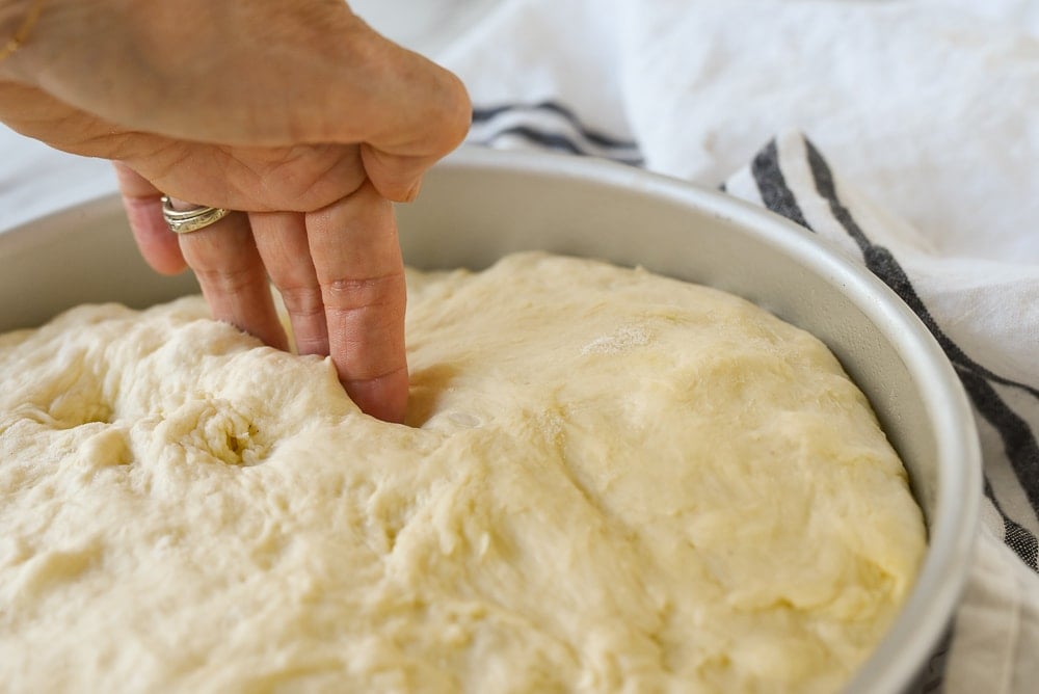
physical length of the silver ring: 1.9 centimeters
the silver ring distance to camera: 38.8 centimeters
